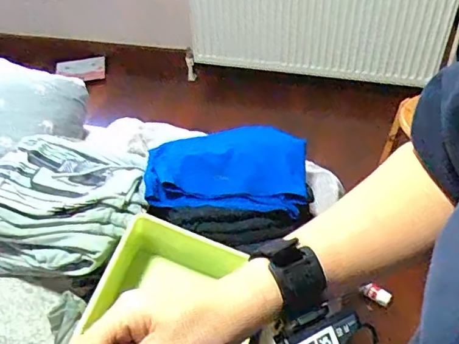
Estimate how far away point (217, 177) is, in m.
0.948
